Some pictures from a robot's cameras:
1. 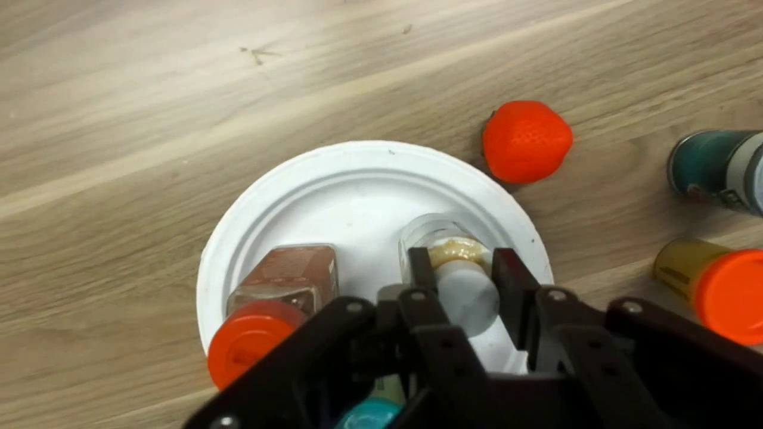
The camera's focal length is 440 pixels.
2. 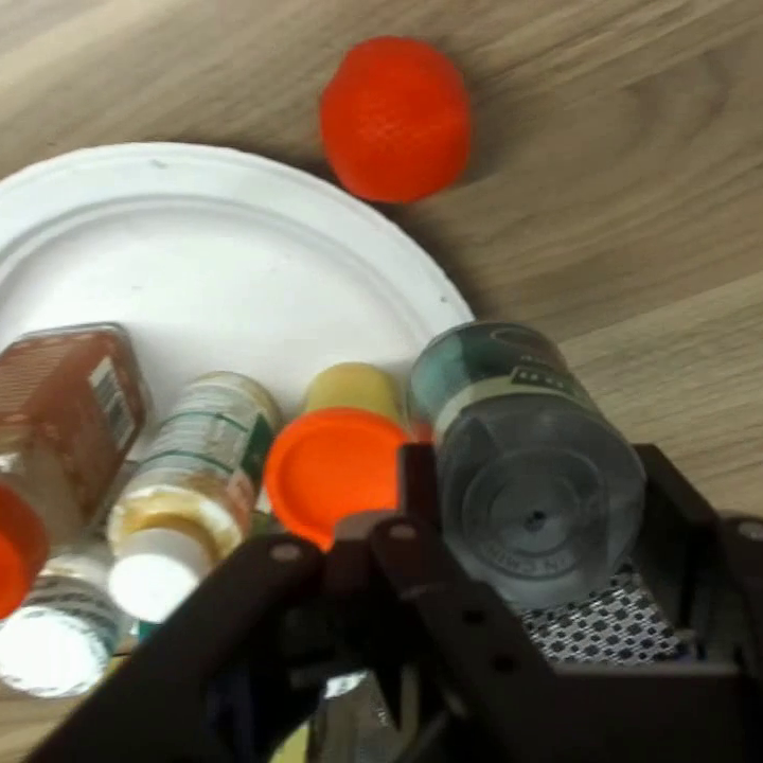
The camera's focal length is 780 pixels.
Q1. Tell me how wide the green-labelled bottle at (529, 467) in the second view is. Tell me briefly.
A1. 36 mm

